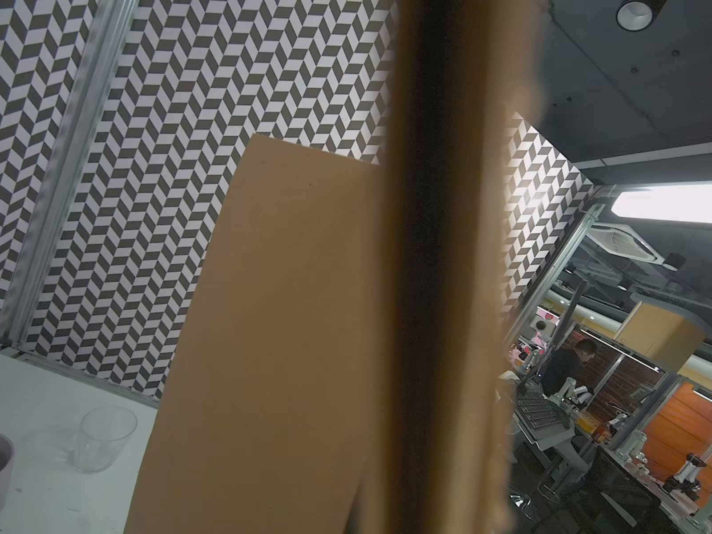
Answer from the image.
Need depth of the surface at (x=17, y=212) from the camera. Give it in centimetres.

about 55.3 cm

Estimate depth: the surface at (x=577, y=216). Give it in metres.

about 0.710 m

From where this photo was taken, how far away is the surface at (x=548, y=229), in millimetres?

about 712 mm

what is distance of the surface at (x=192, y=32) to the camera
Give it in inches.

about 22.6 in

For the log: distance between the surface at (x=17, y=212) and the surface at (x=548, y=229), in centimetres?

about 106.4 cm

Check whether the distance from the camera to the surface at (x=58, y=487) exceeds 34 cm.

yes

